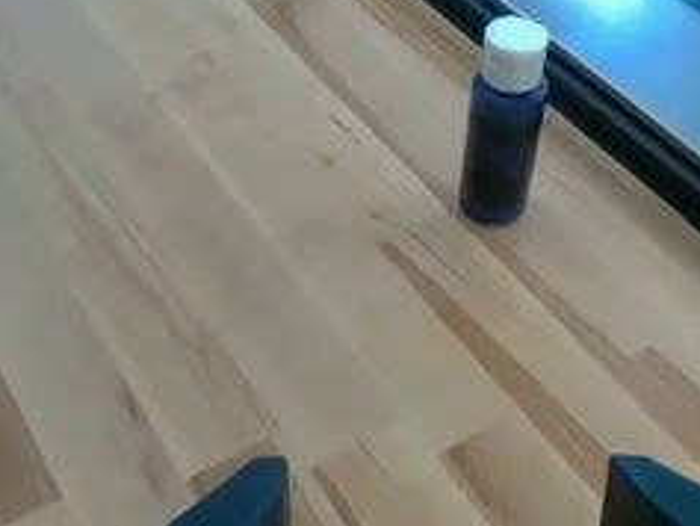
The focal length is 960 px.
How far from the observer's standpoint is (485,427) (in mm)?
392

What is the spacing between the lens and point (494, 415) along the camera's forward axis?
1.301 feet

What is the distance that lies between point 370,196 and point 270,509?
404 millimetres

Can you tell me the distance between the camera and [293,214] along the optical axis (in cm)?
47.9

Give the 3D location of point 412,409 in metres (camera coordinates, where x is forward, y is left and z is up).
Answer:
(0.399, -0.027, -0.062)

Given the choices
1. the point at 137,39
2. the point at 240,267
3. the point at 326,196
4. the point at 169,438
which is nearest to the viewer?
the point at 169,438

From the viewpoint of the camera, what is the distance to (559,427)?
39.2 cm

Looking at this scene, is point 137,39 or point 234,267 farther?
point 137,39

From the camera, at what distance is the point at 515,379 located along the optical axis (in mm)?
408

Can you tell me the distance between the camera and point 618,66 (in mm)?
1991

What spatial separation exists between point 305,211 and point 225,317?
7.7cm

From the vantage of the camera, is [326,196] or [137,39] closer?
[326,196]

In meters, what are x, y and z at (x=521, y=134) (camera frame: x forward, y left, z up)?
(0.434, -0.078, 0.057)

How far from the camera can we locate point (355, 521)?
364mm

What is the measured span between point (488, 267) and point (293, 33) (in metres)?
0.215

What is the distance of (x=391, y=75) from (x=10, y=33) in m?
0.231

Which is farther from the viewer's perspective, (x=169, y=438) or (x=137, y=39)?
(x=137, y=39)

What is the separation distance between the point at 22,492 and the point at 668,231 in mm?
320

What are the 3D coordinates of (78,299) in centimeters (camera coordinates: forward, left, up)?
(44.2, 12.4, -1.8)

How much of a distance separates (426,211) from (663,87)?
5.295ft

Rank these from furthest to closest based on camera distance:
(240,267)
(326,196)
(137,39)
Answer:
1. (137,39)
2. (326,196)
3. (240,267)

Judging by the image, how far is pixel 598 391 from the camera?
0.404m

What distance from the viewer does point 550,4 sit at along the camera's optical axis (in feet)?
7.071
